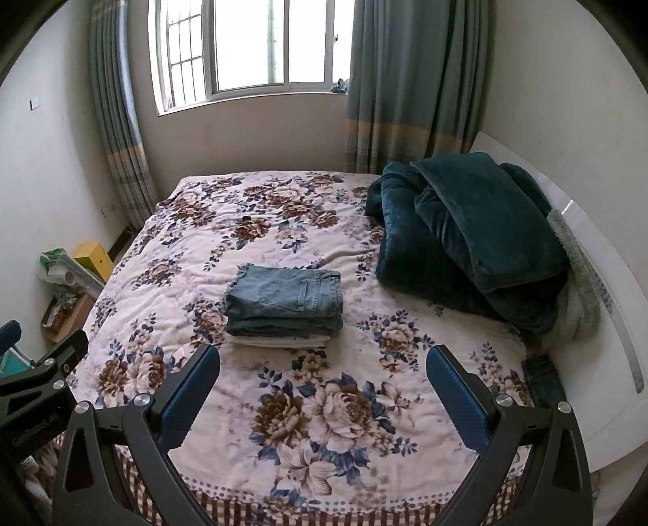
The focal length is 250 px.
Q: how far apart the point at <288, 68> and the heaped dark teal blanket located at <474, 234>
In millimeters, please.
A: 1571mm
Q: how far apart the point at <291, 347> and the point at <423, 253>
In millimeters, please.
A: 515mm
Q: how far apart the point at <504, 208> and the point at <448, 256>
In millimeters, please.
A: 285mm
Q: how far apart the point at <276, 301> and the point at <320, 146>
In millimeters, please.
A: 1352mm
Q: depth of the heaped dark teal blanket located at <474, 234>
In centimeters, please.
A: 67.8cm
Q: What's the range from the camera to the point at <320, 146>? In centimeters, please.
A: 158.5cm
